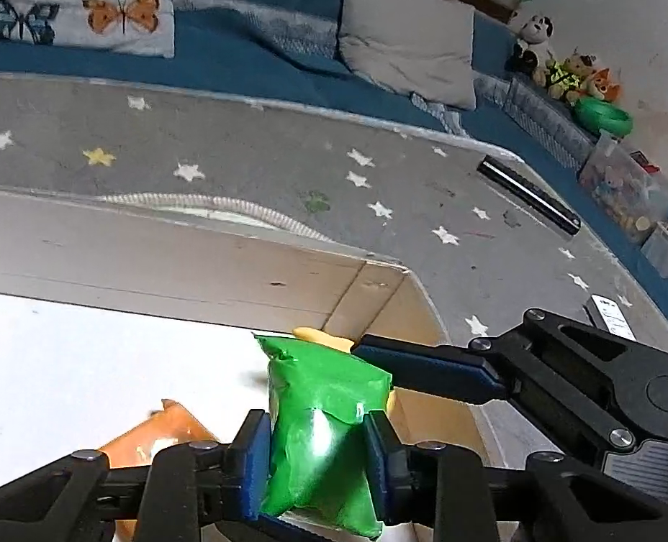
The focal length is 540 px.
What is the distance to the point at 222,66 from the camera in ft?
4.668

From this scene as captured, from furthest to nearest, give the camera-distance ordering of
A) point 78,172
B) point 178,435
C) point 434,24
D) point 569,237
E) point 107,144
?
1. point 434,24
2. point 569,237
3. point 107,144
4. point 78,172
5. point 178,435

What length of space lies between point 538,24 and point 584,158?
2.565 feet

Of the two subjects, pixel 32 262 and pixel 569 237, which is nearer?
pixel 32 262

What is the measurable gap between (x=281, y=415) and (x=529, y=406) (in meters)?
0.081

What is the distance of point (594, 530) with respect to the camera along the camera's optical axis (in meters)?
0.065

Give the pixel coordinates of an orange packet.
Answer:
(154, 440)

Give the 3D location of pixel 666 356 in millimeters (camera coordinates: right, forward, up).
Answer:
(115, 158, -28)

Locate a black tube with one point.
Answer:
[530,202]

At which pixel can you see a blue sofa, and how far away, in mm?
(255,32), 1648 mm

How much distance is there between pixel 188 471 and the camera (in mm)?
90

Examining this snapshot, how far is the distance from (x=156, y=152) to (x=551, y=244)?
1.504ft

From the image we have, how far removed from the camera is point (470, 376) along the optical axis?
17.5 cm

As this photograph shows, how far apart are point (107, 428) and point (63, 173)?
0.689ft

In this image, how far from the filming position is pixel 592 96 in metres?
2.105

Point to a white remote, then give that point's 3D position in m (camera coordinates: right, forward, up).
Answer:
[611,316], at (0.296, 0.515, -0.046)

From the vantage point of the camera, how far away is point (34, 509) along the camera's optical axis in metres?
0.076

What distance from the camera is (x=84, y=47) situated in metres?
1.198

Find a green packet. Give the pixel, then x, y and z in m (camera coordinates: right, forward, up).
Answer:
[322, 420], at (-0.003, 0.146, -0.042)

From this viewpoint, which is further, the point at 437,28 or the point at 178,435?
the point at 437,28

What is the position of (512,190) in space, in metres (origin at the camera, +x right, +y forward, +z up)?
(0.237, 0.680, 0.109)

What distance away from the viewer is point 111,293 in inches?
10.67

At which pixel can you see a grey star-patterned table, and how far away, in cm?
(98,149), 38.6 cm
